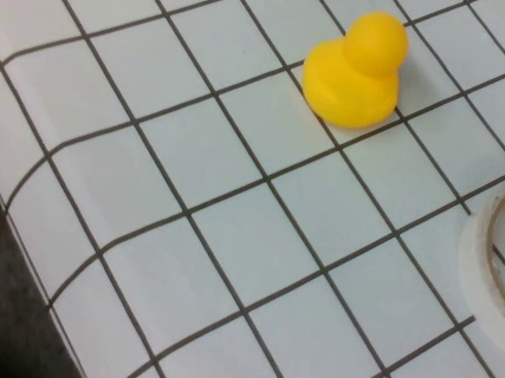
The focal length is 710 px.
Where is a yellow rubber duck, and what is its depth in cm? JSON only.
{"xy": [349, 70], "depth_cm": 32.7}
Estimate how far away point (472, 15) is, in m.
0.394
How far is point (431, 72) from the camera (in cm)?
36.9
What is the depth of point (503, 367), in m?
0.303
